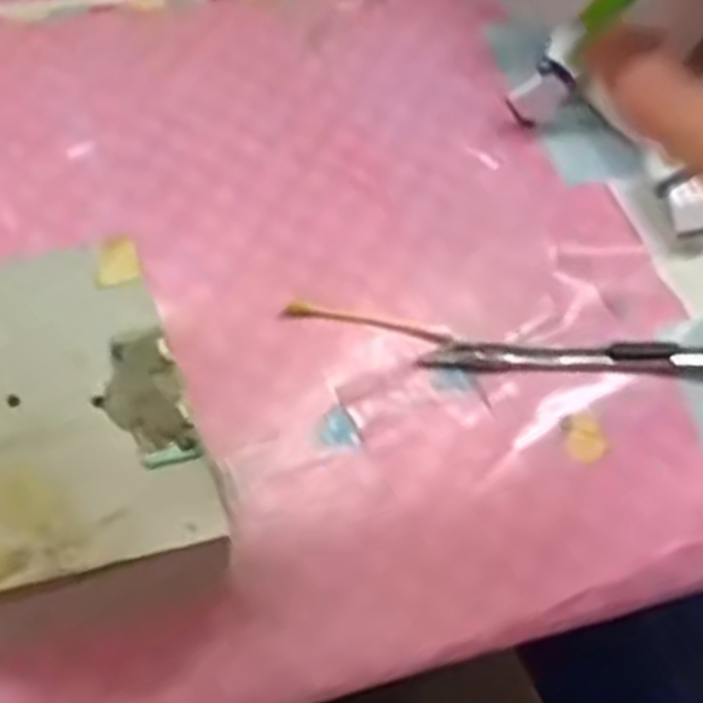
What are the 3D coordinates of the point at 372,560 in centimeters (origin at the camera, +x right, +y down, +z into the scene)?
(0.7, 7.7, 38.4)

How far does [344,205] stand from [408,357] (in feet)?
0.27

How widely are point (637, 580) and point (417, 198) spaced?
19.3cm

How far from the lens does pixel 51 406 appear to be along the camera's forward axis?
33.7cm

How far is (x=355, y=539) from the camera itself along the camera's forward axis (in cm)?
38.6

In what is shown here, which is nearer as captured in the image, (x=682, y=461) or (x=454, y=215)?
(x=682, y=461)

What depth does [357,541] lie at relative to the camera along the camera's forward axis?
0.39 meters

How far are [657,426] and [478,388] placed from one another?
72 millimetres

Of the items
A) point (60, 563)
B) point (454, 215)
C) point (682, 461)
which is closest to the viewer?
point (60, 563)

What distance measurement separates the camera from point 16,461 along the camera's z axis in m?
0.32

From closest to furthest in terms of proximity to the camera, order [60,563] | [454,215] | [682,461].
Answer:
1. [60,563]
2. [682,461]
3. [454,215]

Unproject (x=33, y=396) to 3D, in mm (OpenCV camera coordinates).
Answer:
(-105, 15, 338)

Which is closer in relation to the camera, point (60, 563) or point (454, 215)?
point (60, 563)

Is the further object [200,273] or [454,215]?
[454,215]

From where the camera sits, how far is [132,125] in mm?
480

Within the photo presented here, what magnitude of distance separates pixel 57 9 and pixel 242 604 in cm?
31.7

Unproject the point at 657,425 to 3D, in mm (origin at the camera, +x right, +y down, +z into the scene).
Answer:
(120, 31, 441)

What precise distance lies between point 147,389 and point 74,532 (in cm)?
5.5

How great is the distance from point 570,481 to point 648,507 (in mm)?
32

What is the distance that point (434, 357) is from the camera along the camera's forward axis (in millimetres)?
442

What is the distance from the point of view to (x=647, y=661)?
2.626 ft

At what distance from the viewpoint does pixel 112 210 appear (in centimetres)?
45.0

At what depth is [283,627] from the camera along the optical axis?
1.211 feet
